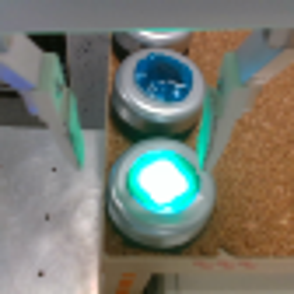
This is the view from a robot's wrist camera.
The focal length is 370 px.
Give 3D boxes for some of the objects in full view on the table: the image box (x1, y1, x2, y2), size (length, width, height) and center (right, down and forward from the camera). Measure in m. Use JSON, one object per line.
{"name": "round silver button", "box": [108, 136, 214, 248], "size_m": [0.066, 0.063, 0.038], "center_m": [0.008, 0.032, 0.240]}
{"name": "round silver button", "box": [112, 49, 206, 133], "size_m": [0.064, 0.059, 0.044], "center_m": [0.008, -0.036, 0.279]}

